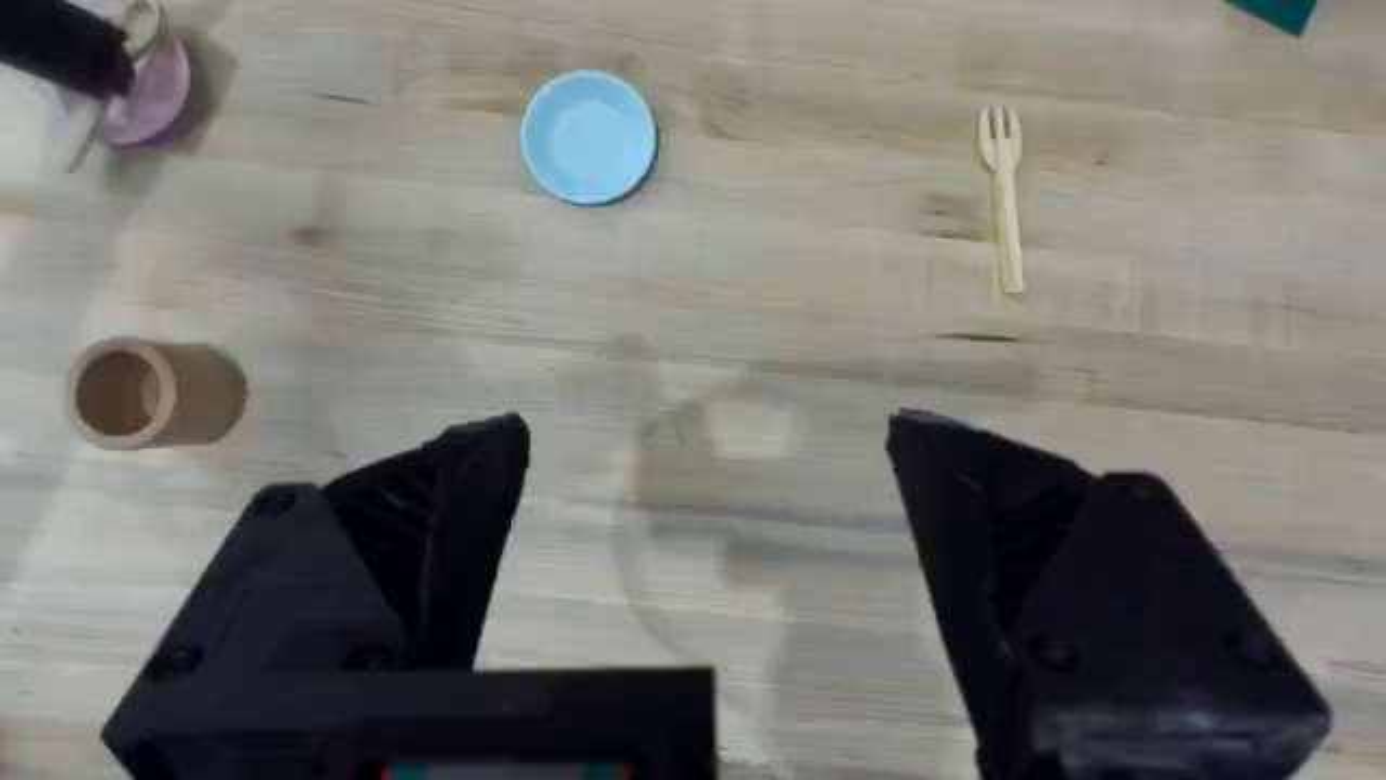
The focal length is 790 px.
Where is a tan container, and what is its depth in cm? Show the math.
Location: (159, 391)
Opposite edges: (158, 341), (158, 447)
Span in pixels = 447 − 341 = 106 px
Physical span ≈ 5.5 cm
Depth = focal length × physical span ÷ span in pixels = 790 × 5.5 ÷ 106 = 41.0 cm
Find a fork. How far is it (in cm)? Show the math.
Location: (1001, 193)
Opposite edges: (998, 105), (1003, 293)
Span in pixels = √((1003 − 998)² + (293 − 105)²) = 188 px
Physical span ≈ 11.5 cm
Depth = focal length × physical span ÷ span in pixels = 790 × 11.5 ÷ 188 = 48.3 cm
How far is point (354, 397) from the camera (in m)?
0.465
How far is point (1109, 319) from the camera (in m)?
0.481
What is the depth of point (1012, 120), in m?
0.481
